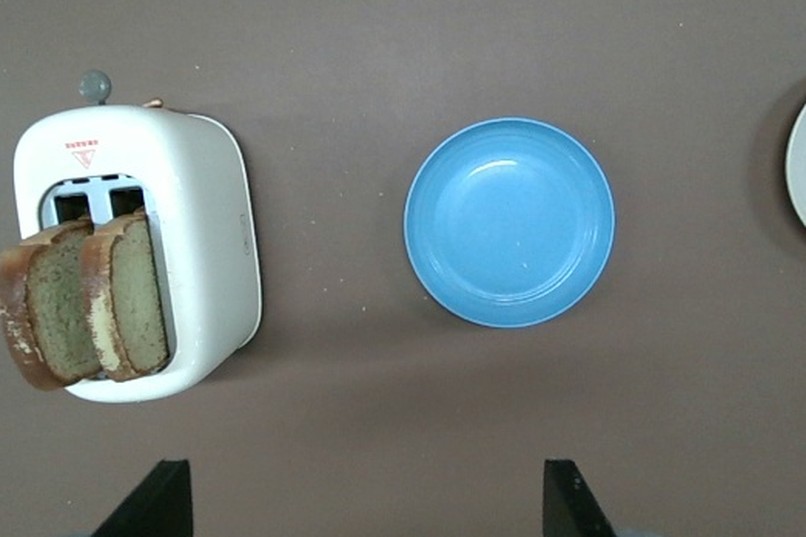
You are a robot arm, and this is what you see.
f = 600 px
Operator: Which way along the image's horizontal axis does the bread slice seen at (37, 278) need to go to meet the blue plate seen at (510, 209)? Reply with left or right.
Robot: right
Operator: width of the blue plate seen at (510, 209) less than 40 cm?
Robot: Yep
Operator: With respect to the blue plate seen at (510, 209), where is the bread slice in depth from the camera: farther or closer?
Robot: closer
